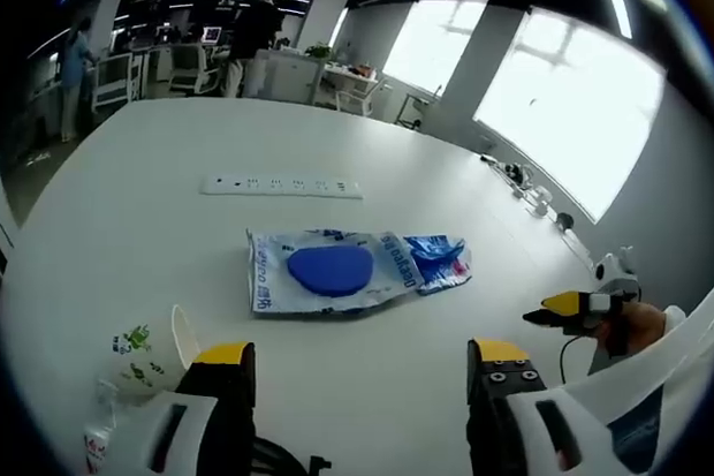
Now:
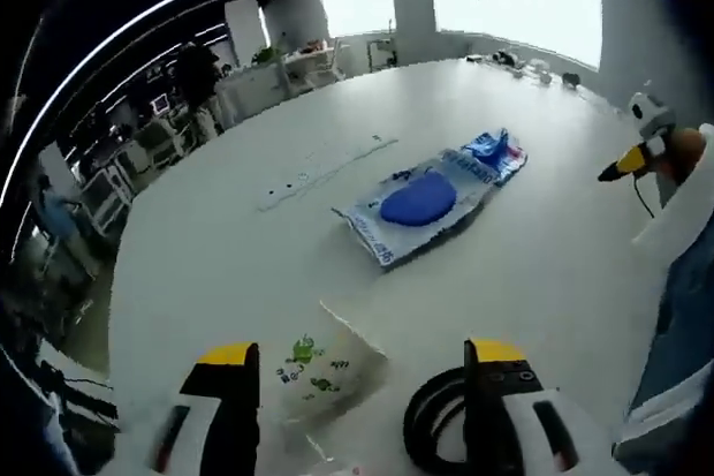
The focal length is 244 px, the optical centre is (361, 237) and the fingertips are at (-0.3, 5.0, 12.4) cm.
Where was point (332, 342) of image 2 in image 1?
[159, 345]
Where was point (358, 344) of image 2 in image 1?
[177, 362]
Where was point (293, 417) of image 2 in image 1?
[107, 381]
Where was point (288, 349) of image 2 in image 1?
[130, 327]
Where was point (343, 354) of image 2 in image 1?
[162, 362]
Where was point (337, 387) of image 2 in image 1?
[150, 384]
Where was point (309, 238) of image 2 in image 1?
[216, 243]
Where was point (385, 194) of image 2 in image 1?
[305, 244]
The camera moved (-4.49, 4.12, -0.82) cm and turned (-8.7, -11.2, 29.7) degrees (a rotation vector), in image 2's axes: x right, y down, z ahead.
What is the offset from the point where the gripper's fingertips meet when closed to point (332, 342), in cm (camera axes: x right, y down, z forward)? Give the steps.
Same point in image 1: (159, 345)
Lens distortion: too large to triangulate
Estimated depth ≈ 15.9 cm
Right of the camera ≈ -2.1 cm
Down from the camera ≈ 7.3 cm
From the fingertips = (right, down, depth) - fingertips = (-2.1, 7.3, 15.9) - (-0.3, 5.0, 12.4) = (-1.8, 2.3, 3.5) cm
Between the fingers? no
